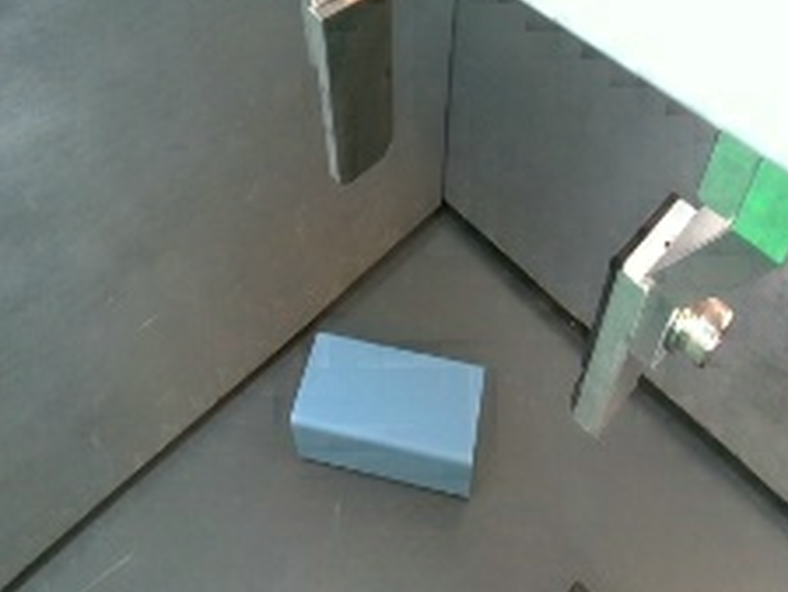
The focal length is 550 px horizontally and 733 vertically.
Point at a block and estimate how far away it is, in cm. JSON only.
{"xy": [390, 415], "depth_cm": 29.8}
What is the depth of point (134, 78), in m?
0.298
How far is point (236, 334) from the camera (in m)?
0.334
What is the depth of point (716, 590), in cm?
28.6
